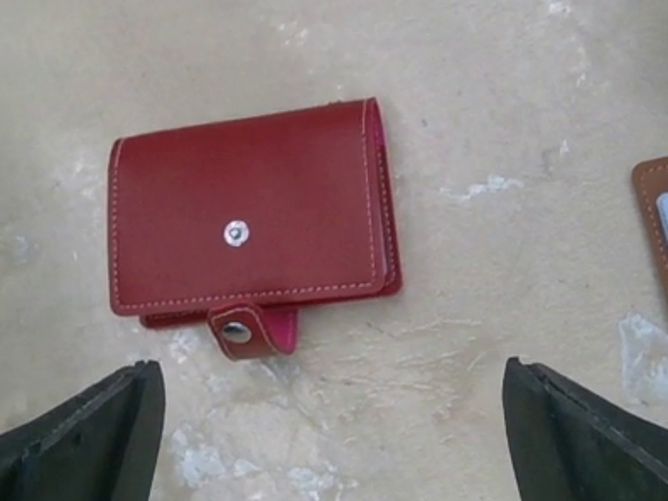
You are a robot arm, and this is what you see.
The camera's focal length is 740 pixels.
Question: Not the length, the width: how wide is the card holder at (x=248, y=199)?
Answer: 10.8 centimetres

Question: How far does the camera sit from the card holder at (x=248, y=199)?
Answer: 26.7 centimetres

